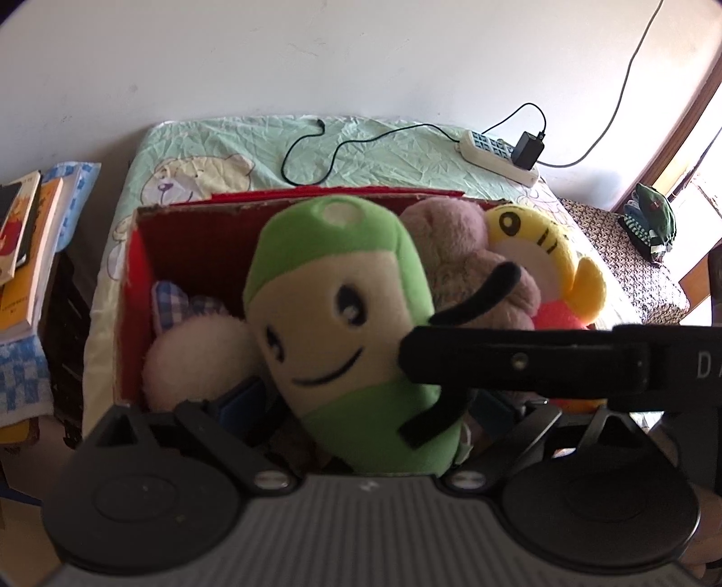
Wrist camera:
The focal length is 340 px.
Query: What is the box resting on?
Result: A pale green sheet with cartoon bear prints
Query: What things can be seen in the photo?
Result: Plush toys, a red box, a power strip, a black charger, cables, books, a printed sheet
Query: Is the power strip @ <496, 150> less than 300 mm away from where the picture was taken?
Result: nope
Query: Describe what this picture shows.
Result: A black gripper is in front of an open red box filled with plush toys, including a green and beige one with a smiling face.
